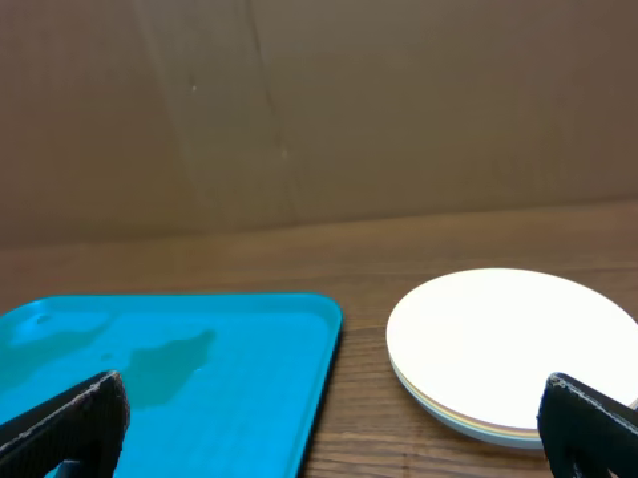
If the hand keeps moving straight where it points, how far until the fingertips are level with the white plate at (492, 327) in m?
0.227 m

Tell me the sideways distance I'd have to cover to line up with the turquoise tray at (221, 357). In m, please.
0.103 m to the left

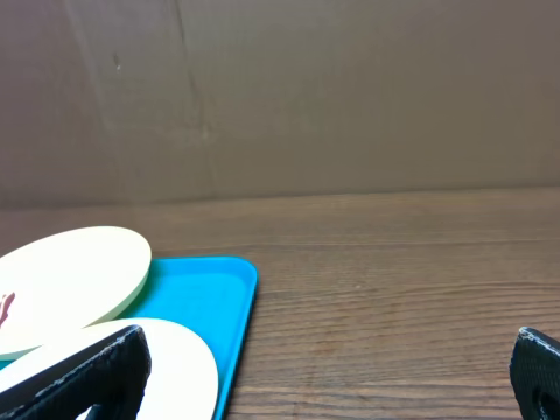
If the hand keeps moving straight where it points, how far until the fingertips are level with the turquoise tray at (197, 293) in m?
0.257 m

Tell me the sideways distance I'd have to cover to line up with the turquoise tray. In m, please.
0.141 m to the left

